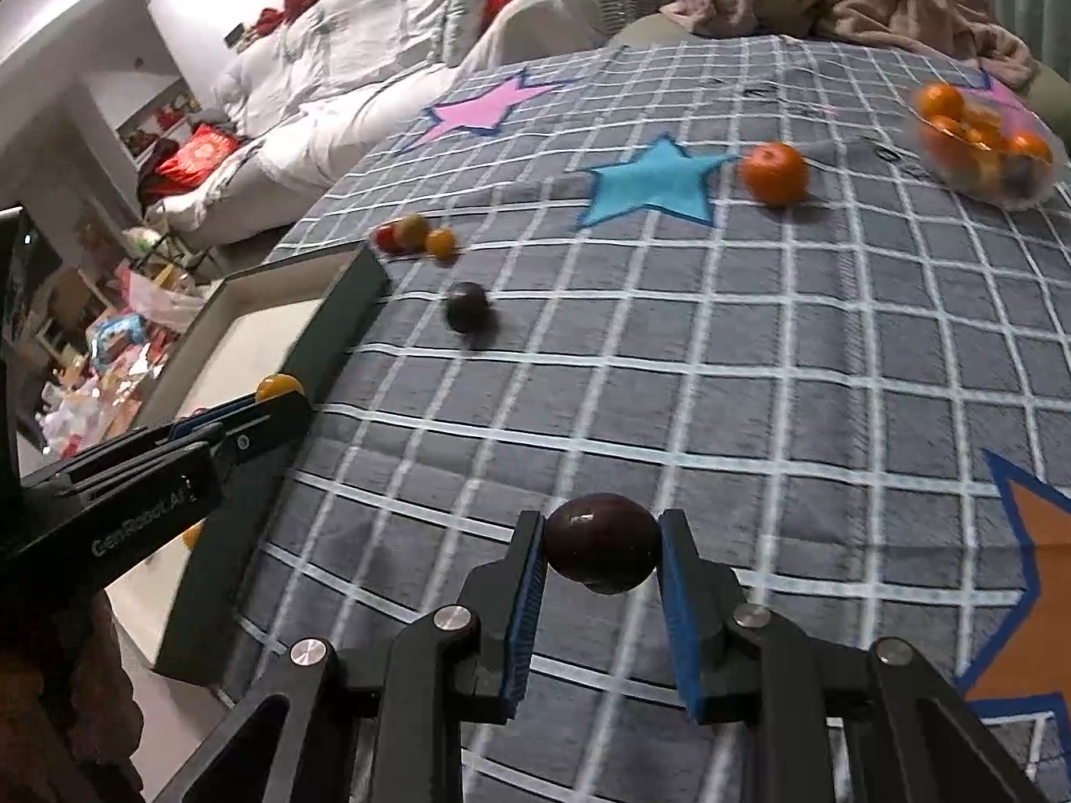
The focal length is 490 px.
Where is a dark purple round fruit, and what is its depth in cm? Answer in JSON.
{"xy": [603, 550], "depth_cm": 10.5}
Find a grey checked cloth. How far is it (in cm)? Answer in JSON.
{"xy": [769, 379], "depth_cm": 18.9}
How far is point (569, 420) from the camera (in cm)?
20.2
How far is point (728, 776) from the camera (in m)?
0.112
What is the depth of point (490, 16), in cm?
92.2
